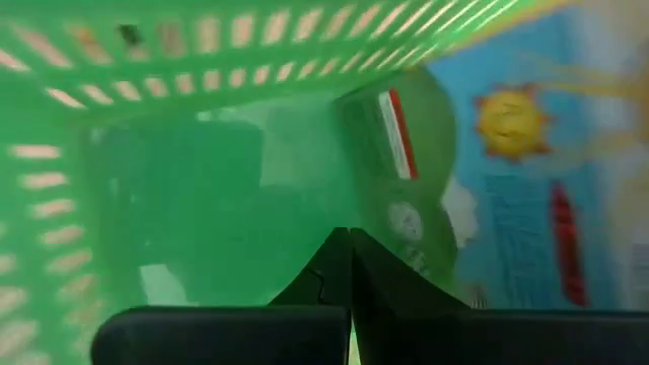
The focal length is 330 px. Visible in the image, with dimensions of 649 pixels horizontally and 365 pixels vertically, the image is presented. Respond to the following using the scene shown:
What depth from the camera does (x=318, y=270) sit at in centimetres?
7.3

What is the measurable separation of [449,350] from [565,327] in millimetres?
12

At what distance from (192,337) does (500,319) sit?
3.2 centimetres

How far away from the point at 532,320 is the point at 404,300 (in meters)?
0.03

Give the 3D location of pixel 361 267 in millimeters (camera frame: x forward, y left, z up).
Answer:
(80, -10, -20)

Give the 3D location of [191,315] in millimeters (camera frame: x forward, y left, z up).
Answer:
(34, 13, -14)

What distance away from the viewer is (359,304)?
8.5 centimetres

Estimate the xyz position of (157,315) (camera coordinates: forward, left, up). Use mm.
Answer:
(34, 17, -14)

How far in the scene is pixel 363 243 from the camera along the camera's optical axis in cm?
9.0

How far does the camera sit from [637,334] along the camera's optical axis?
0.110 feet

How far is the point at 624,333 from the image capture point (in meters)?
0.03

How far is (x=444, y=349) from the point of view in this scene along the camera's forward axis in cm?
4.1

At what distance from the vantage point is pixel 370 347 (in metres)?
0.07

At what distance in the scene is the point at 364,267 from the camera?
7.7 cm

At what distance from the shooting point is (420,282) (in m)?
0.07
